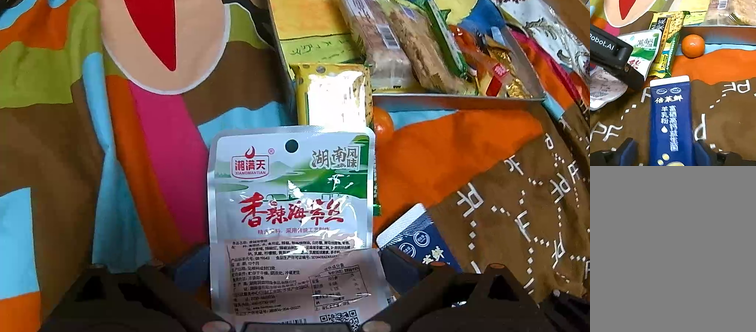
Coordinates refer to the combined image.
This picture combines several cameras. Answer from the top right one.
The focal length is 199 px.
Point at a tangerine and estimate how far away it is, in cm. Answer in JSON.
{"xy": [693, 45], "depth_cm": 26.3}
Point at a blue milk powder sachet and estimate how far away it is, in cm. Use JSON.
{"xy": [670, 125], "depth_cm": 14.3}
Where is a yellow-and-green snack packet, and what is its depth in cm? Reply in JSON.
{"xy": [666, 37], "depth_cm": 25.6}
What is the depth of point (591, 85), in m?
0.228
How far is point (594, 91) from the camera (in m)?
0.214
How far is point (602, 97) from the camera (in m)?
0.197
